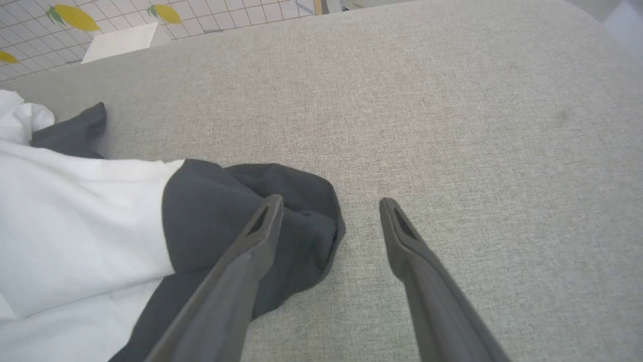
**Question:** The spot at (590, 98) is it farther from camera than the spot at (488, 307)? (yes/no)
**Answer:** yes

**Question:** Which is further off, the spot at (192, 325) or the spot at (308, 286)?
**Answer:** spot at (308, 286)

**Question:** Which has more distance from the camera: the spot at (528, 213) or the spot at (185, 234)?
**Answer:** spot at (528, 213)

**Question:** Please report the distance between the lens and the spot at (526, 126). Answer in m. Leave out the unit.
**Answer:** 0.192

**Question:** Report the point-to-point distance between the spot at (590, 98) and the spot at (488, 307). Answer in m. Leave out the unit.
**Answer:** 0.204

